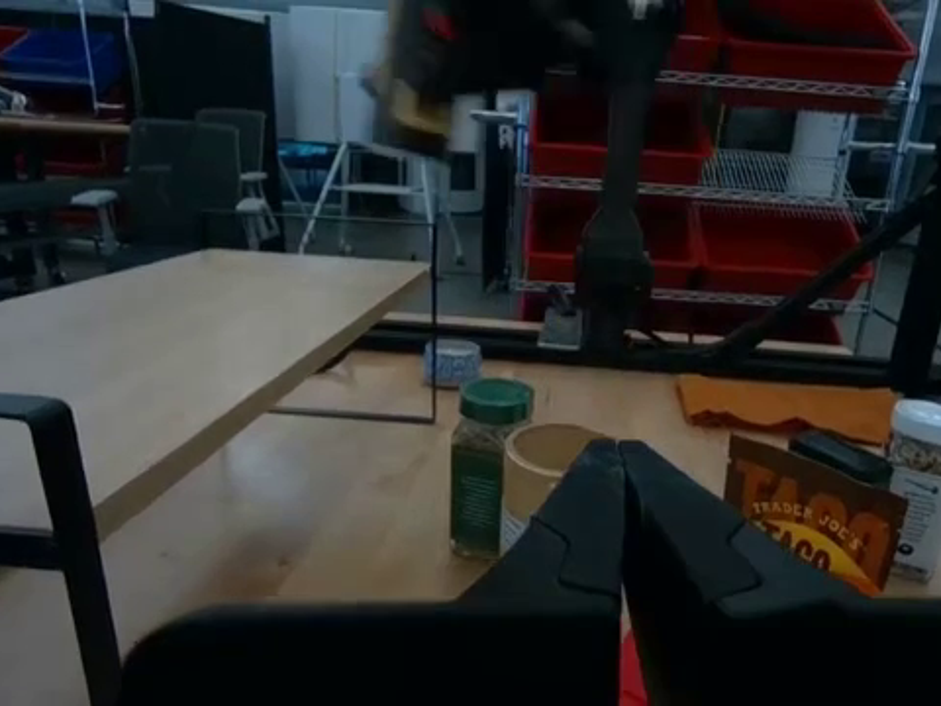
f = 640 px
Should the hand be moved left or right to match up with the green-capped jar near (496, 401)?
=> Left.
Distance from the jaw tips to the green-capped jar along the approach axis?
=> About 247 millimeters.
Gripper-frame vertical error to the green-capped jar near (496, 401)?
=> Down by 95 millimeters.
